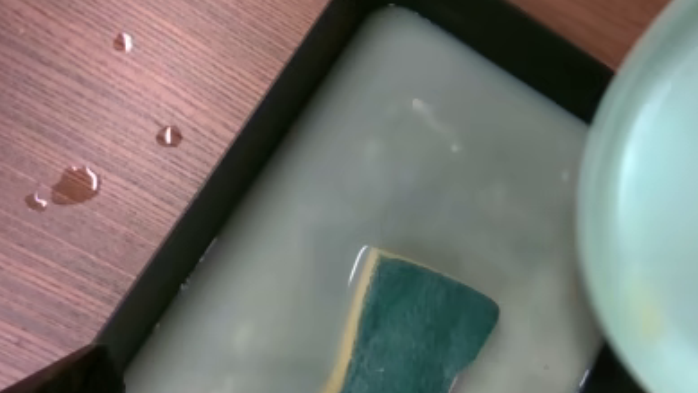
In this photo, does the point at column 404, row 36 lie less than 20 cm from the point the shot was taken from?
Answer:
nope
How far from the camera would you say the point at column 178, row 121 is? Reply in plain English.
Answer:
Close to 26.3 cm.
How far are the point at column 178, row 121 and the point at column 60, row 27 from each other? Reply in plain English.
Answer:
6.6 cm
From the point at column 449, row 178, how far is the point at column 426, row 207? Reply in plain English.
Answer:
It comes to 1.7 cm.
Q: distance between the point at column 404, row 36 and the point at column 221, row 210? Reply in plain English.
Answer:
It comes to 11.4 cm.
What's the depth of the point at column 576, row 140 in this frame? Reply in plain English.
Answer:
I'd say 26.7 cm.
depth of the point at column 449, row 178
Reply in plain English.
Answer:
That's 26.2 cm.
